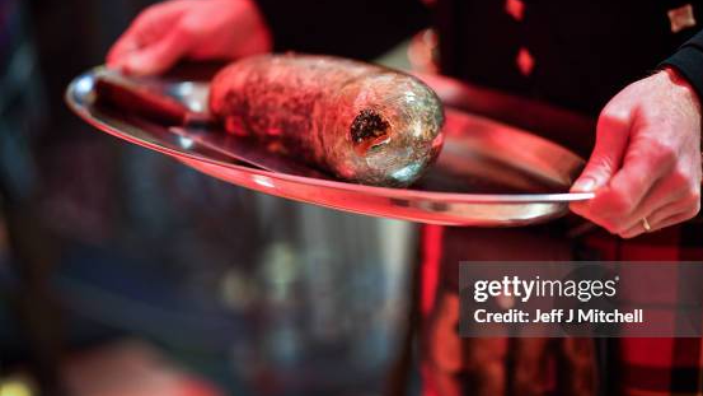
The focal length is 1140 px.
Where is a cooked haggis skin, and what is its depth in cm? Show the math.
Location: (332, 115)
Edges: (212, 84), (441, 140)
Span in the image = √((441 - 212)² + (140 - 84)²) = 236 px
Physical span ≈ 17.6 cm
Distance = focal length · physical span / span in the image = 1140 · 17.6 / 236 = 85.0 cm
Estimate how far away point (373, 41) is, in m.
1.154
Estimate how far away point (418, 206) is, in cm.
75.3
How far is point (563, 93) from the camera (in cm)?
94.8
